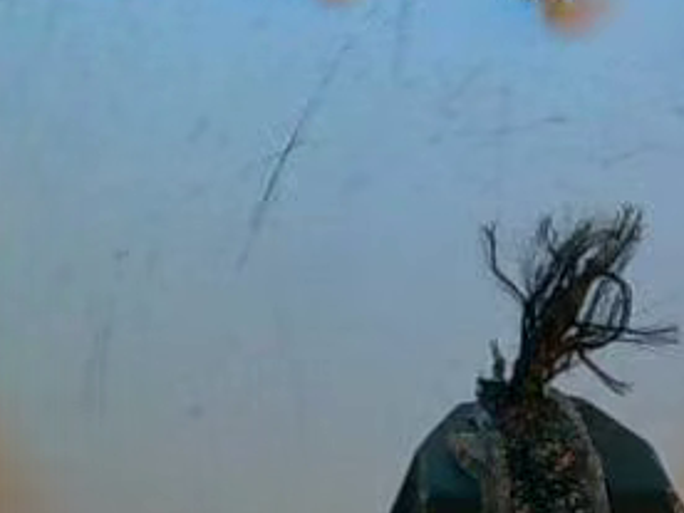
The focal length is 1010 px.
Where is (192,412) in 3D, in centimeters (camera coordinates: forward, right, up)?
(21.6, -3.2, -3.4)

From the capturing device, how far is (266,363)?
0.688 feet

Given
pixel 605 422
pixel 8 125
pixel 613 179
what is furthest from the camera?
pixel 8 125

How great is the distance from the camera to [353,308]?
20.2 cm

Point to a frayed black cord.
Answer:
[558, 298]

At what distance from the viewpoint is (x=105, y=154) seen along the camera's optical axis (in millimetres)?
213

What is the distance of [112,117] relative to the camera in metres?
0.211

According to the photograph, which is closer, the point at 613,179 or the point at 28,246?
the point at 613,179

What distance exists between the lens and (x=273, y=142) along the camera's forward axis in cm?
20.2

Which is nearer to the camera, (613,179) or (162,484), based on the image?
(613,179)

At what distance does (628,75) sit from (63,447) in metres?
0.144

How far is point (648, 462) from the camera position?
0.090m

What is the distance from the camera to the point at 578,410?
0.323 ft

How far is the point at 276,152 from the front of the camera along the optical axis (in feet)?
0.663

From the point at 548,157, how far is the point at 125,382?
10.3 cm

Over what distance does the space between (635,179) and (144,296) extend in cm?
10.3

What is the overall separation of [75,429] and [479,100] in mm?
114

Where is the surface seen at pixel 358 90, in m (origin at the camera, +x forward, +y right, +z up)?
(0.195, 0.003, 0.032)
